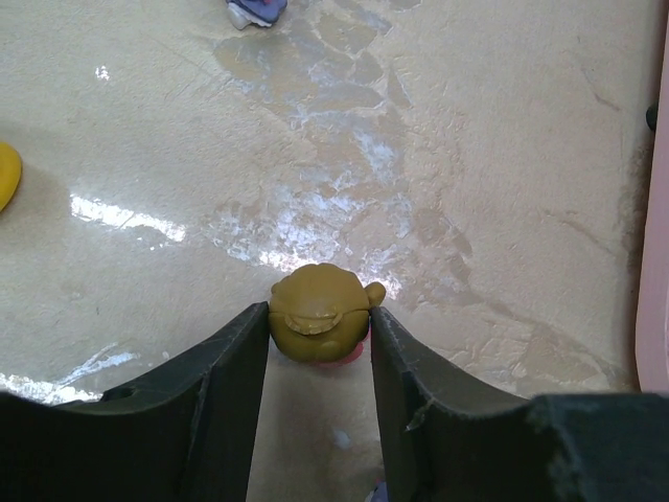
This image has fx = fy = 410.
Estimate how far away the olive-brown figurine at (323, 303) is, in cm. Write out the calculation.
Real size ≈ 3.5 cm
Endpoints: (301, 361), (338, 267)
Apparent size = √((338 − 301)² + (361 − 267)²) = 101 px
Depth = focal length × real size / apparent size = 410 × 3.5 / 101 = 14.2 cm
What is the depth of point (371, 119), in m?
0.200
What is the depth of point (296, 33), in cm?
20.0
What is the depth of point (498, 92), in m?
0.218
